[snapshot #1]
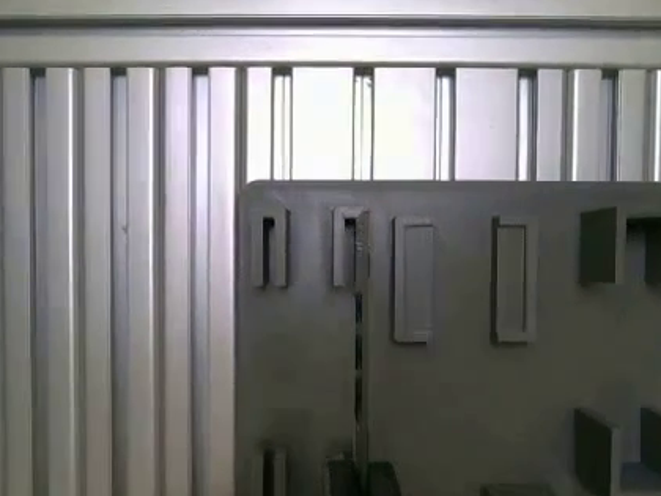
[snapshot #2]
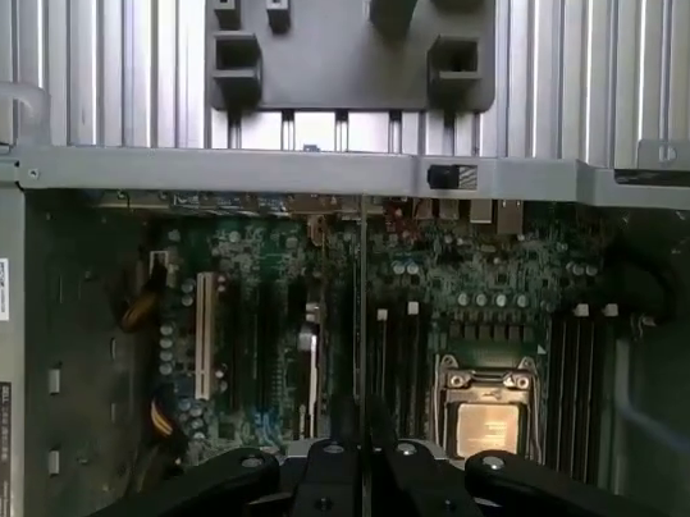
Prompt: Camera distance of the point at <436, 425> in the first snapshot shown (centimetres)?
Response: Maybe 29.3 cm.

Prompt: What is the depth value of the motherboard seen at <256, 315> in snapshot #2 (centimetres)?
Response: Approximately 34.9 cm.

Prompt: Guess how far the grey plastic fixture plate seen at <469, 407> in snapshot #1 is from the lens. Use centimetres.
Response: Approximately 29.3 cm.

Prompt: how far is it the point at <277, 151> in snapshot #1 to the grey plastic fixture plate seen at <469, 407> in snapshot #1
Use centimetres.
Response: Approximately 15.4 cm.

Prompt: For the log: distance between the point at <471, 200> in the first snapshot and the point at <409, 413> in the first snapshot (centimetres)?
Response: roughly 10.5 cm

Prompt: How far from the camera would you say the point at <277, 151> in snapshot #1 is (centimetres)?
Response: Somewhere near 30.5 cm.

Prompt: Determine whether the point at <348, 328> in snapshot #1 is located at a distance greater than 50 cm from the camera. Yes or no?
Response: No

